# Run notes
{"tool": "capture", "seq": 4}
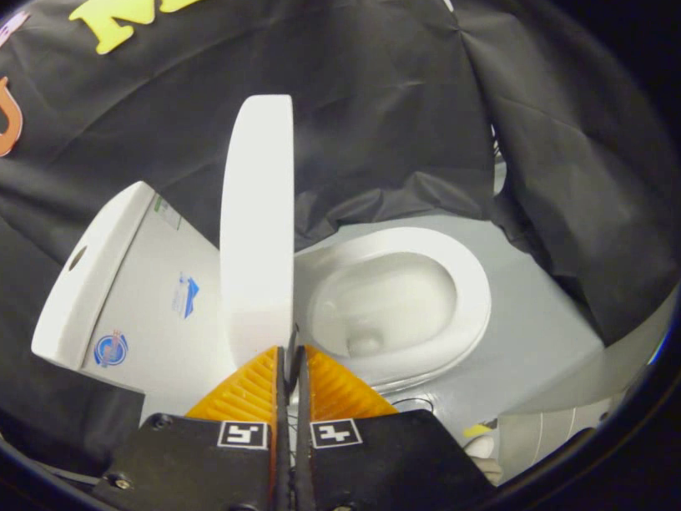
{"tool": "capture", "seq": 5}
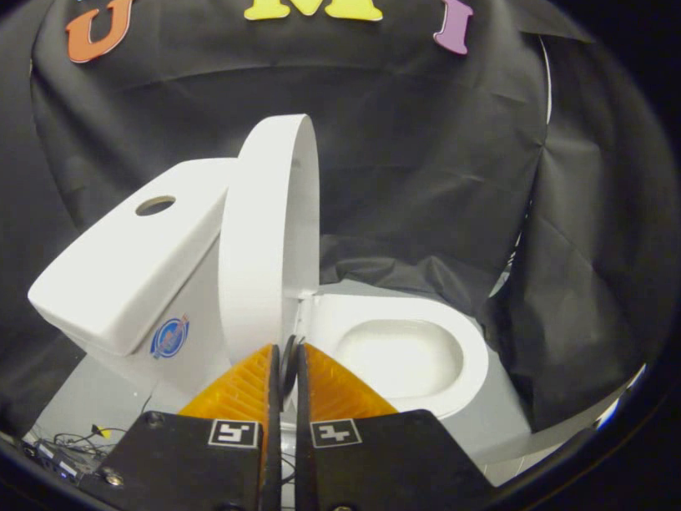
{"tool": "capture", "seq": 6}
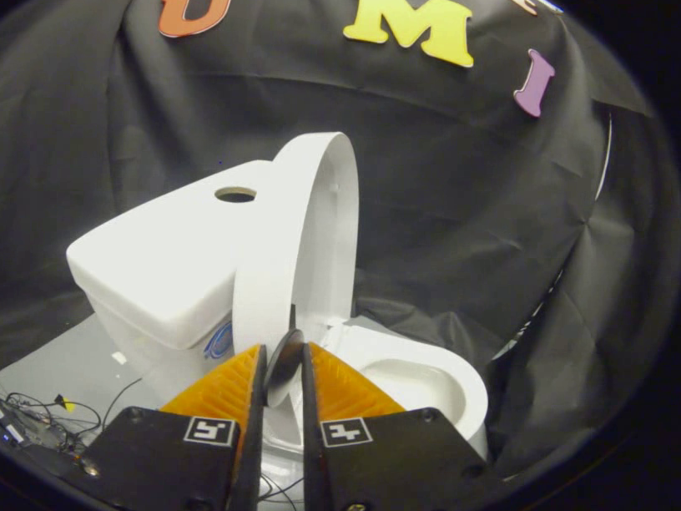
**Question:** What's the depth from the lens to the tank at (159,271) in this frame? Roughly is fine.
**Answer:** 15 centimeters

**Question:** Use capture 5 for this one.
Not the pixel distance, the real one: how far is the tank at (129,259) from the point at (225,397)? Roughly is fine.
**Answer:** 17 centimeters

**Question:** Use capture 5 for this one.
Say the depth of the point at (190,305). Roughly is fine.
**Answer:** 23 centimeters

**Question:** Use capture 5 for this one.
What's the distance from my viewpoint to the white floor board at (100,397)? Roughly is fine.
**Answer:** 49 centimeters

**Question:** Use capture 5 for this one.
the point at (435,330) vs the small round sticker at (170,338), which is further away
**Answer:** The point at (435,330)

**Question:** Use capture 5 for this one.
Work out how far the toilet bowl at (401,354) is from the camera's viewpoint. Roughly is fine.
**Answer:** 62 centimeters

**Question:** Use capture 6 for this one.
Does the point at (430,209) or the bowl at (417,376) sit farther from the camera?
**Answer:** The point at (430,209)

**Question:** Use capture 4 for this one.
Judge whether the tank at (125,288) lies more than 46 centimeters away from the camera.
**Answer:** Nope

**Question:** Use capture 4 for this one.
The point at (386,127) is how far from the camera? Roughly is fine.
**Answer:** 91 centimeters

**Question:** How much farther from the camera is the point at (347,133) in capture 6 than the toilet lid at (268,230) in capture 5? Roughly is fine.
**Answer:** 67 centimeters

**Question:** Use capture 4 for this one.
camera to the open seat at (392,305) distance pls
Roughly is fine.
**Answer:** 62 centimeters

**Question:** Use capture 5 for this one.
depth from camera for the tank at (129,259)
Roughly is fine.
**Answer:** 18 centimeters

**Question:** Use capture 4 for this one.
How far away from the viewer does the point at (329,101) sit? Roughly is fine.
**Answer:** 78 centimeters

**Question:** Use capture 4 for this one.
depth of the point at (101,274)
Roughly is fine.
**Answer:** 23 centimeters

